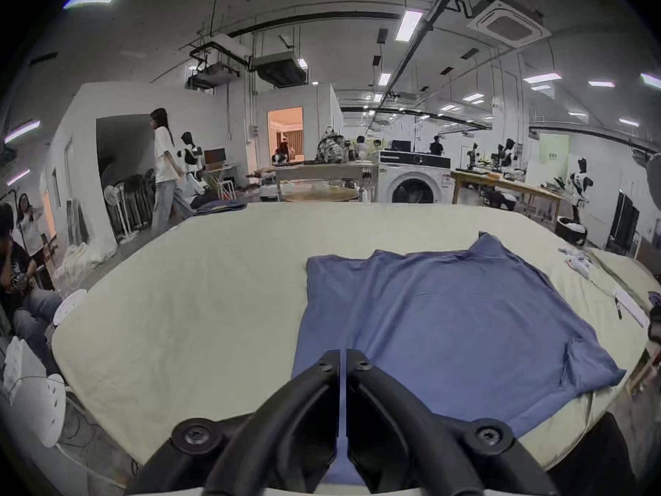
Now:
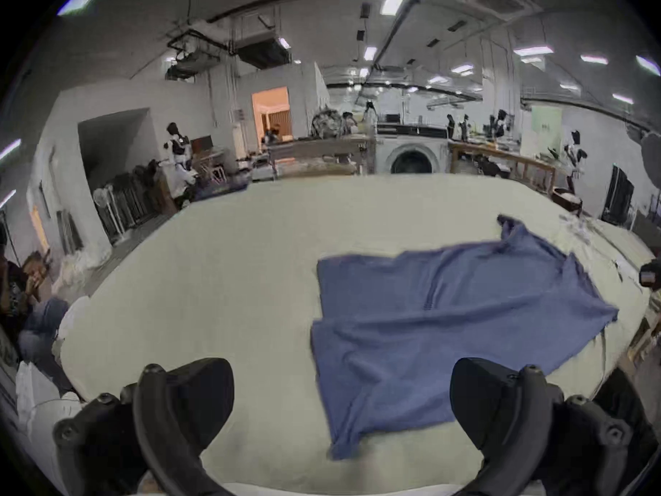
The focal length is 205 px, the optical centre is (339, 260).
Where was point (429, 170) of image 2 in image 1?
[431, 199]
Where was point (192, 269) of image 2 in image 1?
[177, 279]
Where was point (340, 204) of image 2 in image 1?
[329, 230]
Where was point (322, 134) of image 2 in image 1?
[327, 158]
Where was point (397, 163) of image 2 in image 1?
[399, 191]
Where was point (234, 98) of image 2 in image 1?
[250, 114]
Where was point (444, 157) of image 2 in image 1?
[447, 186]
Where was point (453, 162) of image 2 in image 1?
[456, 191]
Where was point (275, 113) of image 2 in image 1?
[289, 132]
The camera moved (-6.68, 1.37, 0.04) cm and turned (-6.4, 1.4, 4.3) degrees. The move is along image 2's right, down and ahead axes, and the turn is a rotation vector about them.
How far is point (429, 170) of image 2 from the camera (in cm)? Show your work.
Same point in image 1: (431, 199)
Lens distortion: too large to triangulate
Estimated depth ≈ 145.9 cm
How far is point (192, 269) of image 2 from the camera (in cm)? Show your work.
Same point in image 1: (177, 279)
Lens distortion: too large to triangulate
Estimated depth ≈ 41.9 cm
